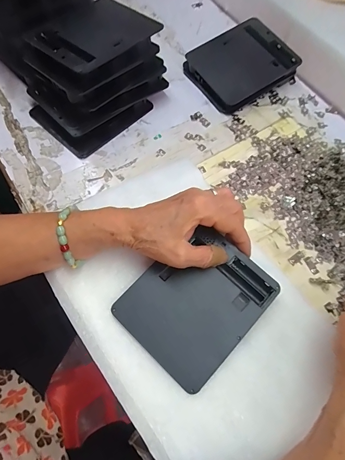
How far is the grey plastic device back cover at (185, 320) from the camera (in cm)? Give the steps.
Edge pixels: (148, 353), (246, 255)
Physical span ≈ 13.7 cm
Span in the image = √((246 - 148)² + (353 - 255)²) = 139 px
Focal length ≈ 310 px
Distance = focal length × physical span / span in the image = 310 × 13.7 / 139 = 30.6 cm
